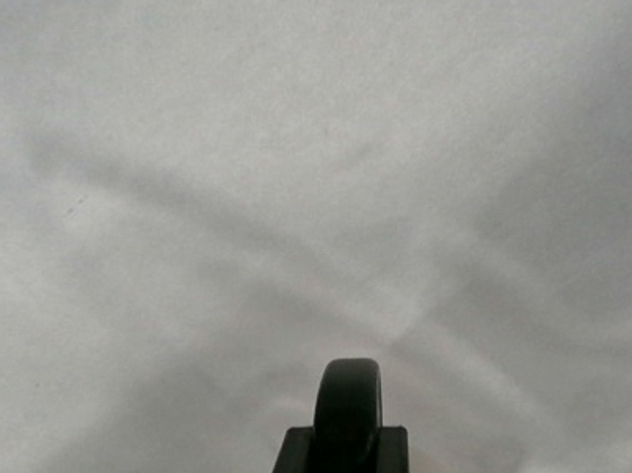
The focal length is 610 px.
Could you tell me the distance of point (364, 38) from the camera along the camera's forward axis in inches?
9.24

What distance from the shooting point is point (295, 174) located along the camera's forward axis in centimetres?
24.9

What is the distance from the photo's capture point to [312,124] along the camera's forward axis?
0.799 feet

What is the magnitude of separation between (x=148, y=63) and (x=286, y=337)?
124mm

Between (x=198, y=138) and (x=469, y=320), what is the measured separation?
0.443 ft

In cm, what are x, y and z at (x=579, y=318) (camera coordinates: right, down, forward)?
(11.3, 3.6, 25.0)

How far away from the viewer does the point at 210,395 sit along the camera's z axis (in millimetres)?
273

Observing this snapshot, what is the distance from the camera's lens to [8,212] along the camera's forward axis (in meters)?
0.263

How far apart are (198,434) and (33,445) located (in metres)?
0.074

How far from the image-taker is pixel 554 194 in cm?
24.0

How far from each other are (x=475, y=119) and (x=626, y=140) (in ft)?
0.204

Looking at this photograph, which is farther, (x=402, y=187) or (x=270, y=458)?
(x=270, y=458)

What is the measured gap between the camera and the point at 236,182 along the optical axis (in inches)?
9.90

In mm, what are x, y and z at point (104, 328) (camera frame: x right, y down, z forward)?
(-90, 39, 270)

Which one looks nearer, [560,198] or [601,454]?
[560,198]

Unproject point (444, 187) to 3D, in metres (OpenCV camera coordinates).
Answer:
(0.053, -0.020, 0.244)

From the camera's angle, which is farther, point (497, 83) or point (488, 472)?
point (488, 472)

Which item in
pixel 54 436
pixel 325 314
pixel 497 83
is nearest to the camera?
pixel 497 83

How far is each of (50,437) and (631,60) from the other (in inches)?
11.59

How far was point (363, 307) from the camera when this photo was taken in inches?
10.15

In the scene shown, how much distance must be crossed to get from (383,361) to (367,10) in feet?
0.475

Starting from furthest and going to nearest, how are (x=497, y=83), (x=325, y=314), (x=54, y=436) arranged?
(x=54, y=436), (x=325, y=314), (x=497, y=83)

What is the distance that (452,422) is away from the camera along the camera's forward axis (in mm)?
265
